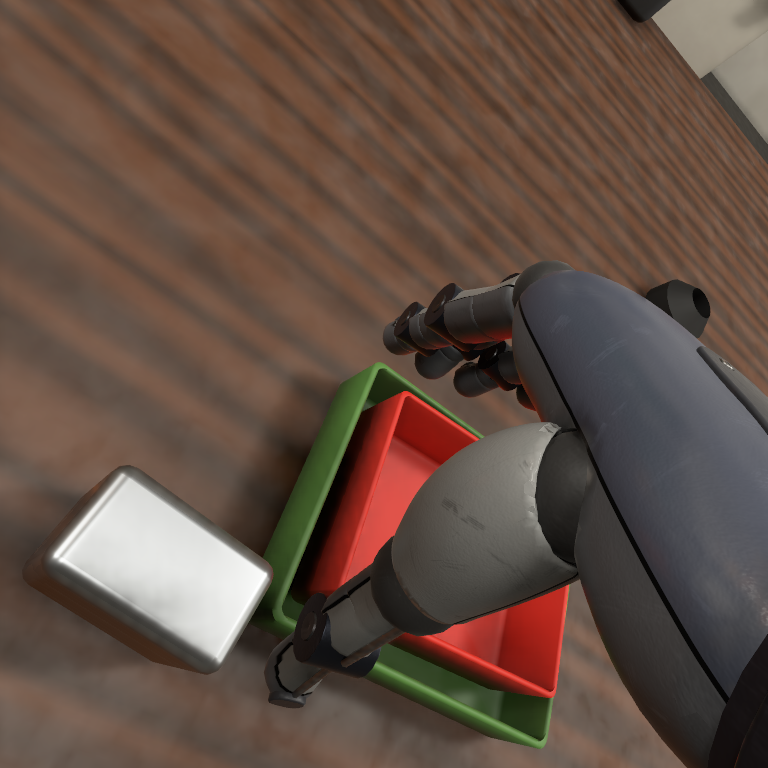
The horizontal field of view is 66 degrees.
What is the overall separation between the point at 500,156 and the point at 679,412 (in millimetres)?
637

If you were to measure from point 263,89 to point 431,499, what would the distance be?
1.556 feet

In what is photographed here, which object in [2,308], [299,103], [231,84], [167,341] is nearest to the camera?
[2,308]

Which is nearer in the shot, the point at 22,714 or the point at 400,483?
the point at 22,714

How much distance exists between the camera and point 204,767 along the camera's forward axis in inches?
12.51

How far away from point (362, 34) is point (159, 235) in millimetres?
337

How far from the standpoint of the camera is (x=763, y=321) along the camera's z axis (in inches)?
37.94

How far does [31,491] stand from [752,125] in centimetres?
519.2

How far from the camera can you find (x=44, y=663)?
0.292 meters

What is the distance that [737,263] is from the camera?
3.197ft

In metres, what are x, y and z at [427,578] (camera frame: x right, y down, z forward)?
(0.008, 0.037, 0.112)

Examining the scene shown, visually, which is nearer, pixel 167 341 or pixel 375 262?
pixel 167 341

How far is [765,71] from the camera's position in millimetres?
3950

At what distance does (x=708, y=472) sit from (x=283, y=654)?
0.395 feet

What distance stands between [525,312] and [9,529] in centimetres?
29.4

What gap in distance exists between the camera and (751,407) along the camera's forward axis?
9.0cm

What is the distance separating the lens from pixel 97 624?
0.948 feet

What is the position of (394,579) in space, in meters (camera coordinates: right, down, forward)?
(0.002, 0.040, 0.122)

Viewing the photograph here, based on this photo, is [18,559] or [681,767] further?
[681,767]

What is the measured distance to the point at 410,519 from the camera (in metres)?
0.116

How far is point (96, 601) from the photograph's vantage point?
237mm

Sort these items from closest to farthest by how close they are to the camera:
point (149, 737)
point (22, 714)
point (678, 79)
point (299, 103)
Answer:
point (22, 714)
point (149, 737)
point (299, 103)
point (678, 79)

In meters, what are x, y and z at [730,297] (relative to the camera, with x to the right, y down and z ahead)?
(0.536, -0.134, 0.916)
